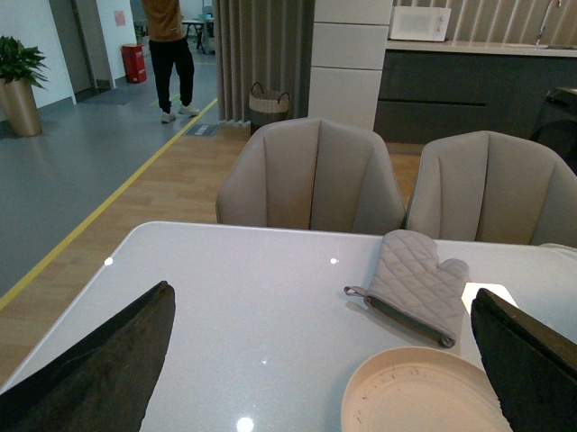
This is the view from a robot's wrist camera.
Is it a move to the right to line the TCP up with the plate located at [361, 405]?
yes
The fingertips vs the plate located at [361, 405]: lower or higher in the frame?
higher
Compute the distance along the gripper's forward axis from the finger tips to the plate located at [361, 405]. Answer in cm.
18.0 cm
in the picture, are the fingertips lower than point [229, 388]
no
